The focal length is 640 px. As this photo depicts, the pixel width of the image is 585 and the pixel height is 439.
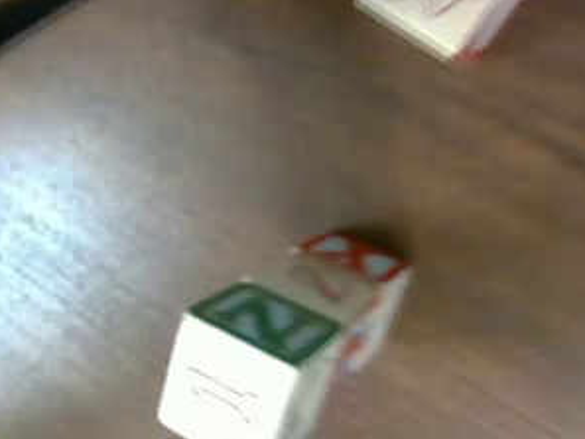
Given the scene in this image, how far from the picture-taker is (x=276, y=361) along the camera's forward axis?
13.6cm

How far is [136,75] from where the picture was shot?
0.243 m

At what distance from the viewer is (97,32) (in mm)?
247

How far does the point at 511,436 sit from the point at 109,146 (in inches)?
6.96

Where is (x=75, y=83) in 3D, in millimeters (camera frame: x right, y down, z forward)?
(-89, -56, 255)

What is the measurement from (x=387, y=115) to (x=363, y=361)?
78 mm

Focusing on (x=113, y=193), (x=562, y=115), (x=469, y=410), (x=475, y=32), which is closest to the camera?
(x=475, y=32)

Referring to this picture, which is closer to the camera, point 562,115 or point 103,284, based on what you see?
point 562,115

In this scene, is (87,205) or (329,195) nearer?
(329,195)

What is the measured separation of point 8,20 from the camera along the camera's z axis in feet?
0.583

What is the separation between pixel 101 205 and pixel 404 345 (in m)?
0.132

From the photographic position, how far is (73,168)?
26.1 cm

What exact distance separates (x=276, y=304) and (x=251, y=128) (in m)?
0.086

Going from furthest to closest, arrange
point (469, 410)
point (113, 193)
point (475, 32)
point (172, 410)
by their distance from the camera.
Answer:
point (113, 193) > point (469, 410) > point (475, 32) > point (172, 410)

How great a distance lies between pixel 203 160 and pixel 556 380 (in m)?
0.135

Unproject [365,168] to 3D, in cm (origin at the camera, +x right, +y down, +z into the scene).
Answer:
(2.3, -1.6, 21.3)

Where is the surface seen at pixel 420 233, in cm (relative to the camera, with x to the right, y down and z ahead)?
(3.9, 0.4, 20.9)

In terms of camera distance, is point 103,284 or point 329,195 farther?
point 103,284

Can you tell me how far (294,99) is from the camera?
0.219 metres

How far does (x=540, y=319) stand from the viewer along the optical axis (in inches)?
7.86

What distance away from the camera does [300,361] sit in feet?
0.451

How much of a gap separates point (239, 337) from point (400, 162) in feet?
0.305

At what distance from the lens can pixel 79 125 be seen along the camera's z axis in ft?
0.842
